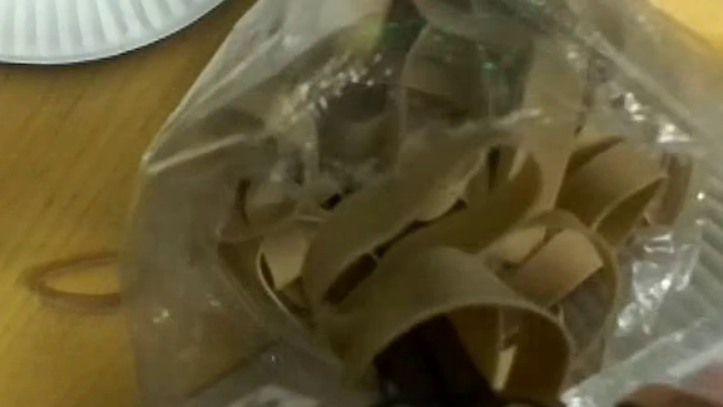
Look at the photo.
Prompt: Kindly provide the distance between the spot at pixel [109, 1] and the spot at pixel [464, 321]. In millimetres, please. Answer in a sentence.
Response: A string stretched from the spot at pixel [109, 1] to the spot at pixel [464, 321] would measure 242 mm.

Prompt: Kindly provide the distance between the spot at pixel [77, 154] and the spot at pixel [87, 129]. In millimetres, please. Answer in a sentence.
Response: A string stretched from the spot at pixel [77, 154] to the spot at pixel [87, 129] would measure 12 mm.

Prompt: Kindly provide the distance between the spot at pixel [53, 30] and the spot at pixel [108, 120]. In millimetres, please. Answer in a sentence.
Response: A string stretched from the spot at pixel [53, 30] to the spot at pixel [108, 120] would measure 44 mm.

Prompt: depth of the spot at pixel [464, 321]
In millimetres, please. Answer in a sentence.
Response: The camera sees the spot at pixel [464, 321] at a depth of 162 mm.

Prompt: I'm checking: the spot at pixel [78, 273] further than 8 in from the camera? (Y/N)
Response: Y

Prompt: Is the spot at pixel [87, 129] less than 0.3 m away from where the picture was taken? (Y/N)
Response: N

